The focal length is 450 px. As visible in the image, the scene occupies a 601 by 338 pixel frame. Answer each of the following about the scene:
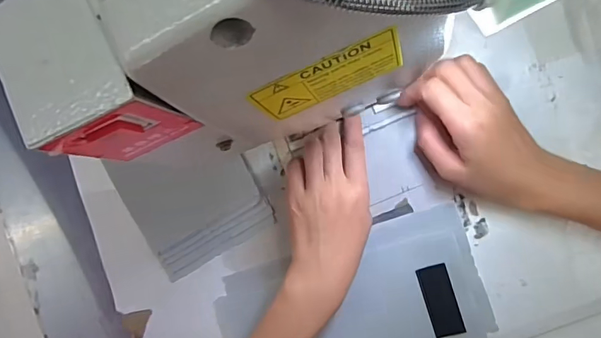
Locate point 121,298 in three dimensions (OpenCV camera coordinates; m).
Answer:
(-0.163, 0.120, 0.419)

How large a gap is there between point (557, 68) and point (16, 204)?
0.500 meters

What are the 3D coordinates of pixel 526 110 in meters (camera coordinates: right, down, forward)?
(0.182, -0.047, 0.351)

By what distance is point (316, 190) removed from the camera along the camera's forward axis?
331 mm

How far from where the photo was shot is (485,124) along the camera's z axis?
30.5 centimetres

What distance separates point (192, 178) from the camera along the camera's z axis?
40.1cm

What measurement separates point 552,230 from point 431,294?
0.110 m

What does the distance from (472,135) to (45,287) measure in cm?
41.5

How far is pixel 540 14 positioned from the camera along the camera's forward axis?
1.148ft

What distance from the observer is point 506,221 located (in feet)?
1.144

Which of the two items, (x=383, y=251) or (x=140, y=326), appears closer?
(x=383, y=251)

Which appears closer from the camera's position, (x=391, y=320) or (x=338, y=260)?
(x=338, y=260)

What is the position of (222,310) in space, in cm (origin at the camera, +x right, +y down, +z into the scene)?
(-6.9, 12.7, 39.9)

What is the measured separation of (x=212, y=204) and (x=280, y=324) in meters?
0.125

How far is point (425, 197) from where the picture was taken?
36.2 cm

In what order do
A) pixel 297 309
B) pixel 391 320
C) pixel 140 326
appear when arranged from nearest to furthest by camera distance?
pixel 297 309
pixel 391 320
pixel 140 326

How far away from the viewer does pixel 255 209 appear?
0.393 meters

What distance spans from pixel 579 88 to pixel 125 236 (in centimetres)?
40.2

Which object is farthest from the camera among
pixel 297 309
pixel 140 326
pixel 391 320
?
pixel 140 326

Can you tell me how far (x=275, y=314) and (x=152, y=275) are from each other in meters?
0.138

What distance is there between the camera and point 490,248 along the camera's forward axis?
0.350 meters

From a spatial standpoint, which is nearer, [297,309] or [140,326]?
[297,309]

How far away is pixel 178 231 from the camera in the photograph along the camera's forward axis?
0.405 m
